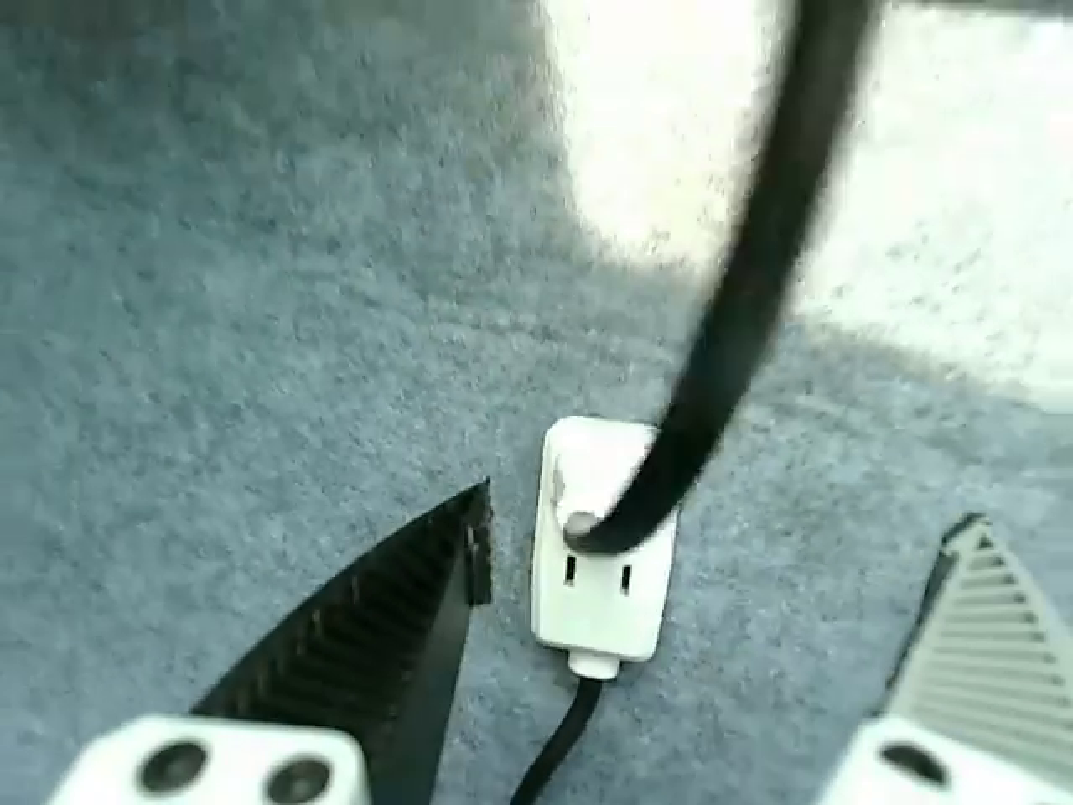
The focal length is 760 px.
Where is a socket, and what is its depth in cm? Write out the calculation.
Location: (602, 577)
Endpoints: (592, 680), (616, 421)
Size in pixels = sqrt((616 - 592)^2 + (680 - 421)^2) = 260 px
Physical size ≈ 5.9 cm
Depth = focal length * physical size / size in pixels = 760 * 5.9 / 260 = 17.2 cm
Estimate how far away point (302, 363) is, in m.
0.19
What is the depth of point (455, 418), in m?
0.18
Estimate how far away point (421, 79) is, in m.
0.17
